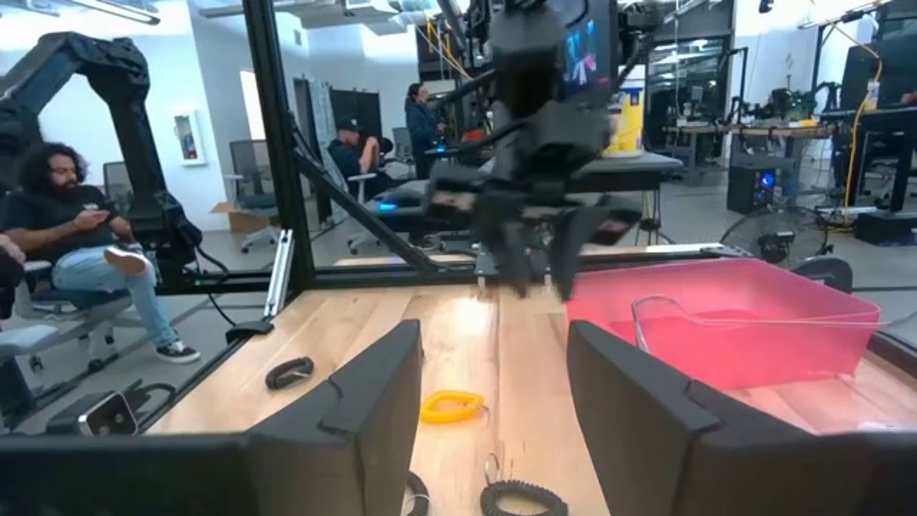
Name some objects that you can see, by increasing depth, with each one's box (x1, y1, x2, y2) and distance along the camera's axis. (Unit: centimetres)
1. pink plastic bin: [567, 259, 880, 390], 40.3 cm
2. yellow carabiner: [420, 390, 484, 424], 43.5 cm
3. black coiled keychain: [265, 357, 314, 390], 50.7 cm
4. black monitor: [565, 0, 619, 100], 104.2 cm
5. black fan: [721, 208, 828, 269], 257.6 cm
6. black computer tower: [854, 211, 917, 247], 343.9 cm
7. black monitor: [840, 36, 917, 110], 351.1 cm
8. black computer tower: [726, 166, 775, 215], 402.1 cm
9. cardboard box: [211, 202, 269, 234], 453.4 cm

